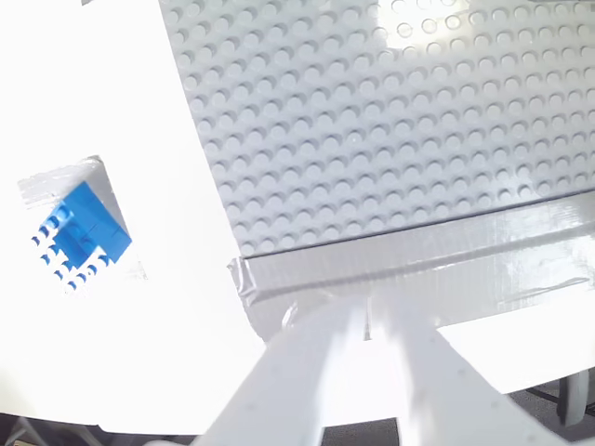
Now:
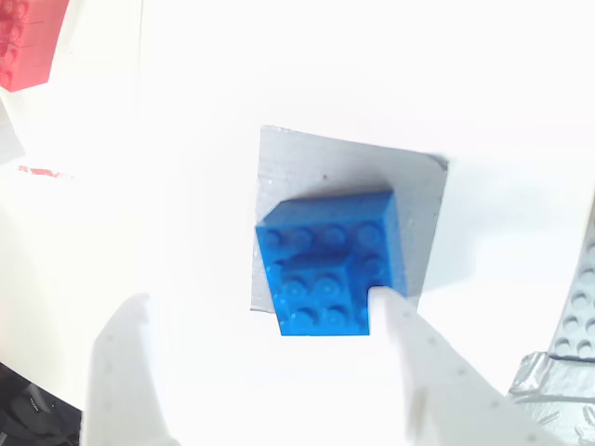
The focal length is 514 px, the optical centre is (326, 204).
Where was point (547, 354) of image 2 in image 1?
[240, 257]
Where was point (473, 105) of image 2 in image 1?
[97, 115]
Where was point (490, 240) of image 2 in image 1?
[147, 192]
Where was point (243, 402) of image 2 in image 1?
[98, 363]
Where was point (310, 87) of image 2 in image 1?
[27, 148]
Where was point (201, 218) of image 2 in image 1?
[19, 247]
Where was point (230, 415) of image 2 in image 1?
[99, 377]
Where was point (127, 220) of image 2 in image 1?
out of view
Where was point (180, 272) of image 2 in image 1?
[26, 285]
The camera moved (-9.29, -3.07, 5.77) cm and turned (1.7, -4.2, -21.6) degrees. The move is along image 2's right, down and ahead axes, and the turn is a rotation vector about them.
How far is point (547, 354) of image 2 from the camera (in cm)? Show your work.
Same point in image 1: (240, 257)
Lens distortion: too large to triangulate
Depth by eye ≈ 13.6 cm
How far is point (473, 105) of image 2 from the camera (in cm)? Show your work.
Same point in image 1: (97, 115)
Lens distortion: too large to triangulate
Depth by eye ≈ 12.0 cm
